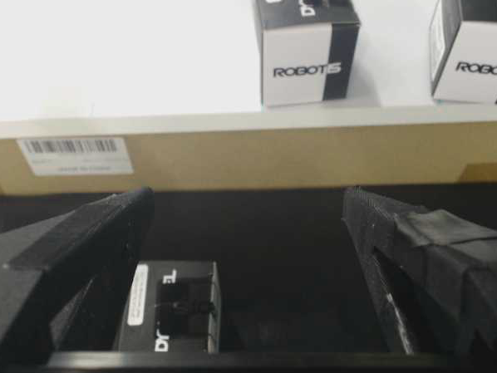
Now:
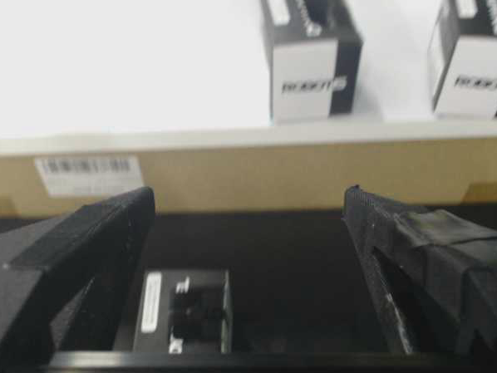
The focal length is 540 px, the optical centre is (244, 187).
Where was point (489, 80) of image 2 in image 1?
[492, 67]
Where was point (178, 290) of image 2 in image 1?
[165, 281]
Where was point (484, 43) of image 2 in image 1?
[488, 28]
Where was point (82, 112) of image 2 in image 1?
[64, 94]
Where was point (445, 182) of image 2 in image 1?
[442, 163]
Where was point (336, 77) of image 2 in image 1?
[330, 63]
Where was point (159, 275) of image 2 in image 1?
[145, 266]
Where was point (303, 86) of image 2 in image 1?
[296, 71]
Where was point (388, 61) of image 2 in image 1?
[387, 39]
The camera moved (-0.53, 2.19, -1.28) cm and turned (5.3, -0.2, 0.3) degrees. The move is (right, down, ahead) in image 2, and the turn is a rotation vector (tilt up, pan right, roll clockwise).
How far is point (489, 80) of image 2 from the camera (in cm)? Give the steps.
Match in image 1: (492, 67)
Lens distortion: small
Corrected for the turn = (492, 67) rotated by (-5.3, 0.2, -0.3) degrees = (490, 117)
Parallax in y = 117 - 80 = 37 px
Pixels from centre = 117 - 187 = -70 px
Depth = (focal length * move down - pixels from centre * move ahead) / parallax = (540 * 2.19 - (-70) * (-1.28)) / 37 = (1182.6 - 89.6) / 37 = 1093 / 37 = 29.5 cm
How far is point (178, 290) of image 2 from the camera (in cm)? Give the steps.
Match in image 1: (165, 281)
Lens distortion: small
Corrected for the turn = (165, 281) rotated by (-5.3, 0.2, -0.3) degrees = (166, 334)
Parallax in y = 334 - 290 = 44 px
Pixels from centre = 334 - 187 = 147 px
Depth = (focal length * move down - pixels from centre * move ahead) / parallax = (540 * 2.19 - 147 * (-1.28)) / 44 = (1182.6 - (-188.16)) / 44 = 1370.76 / 44 = 31.2 cm
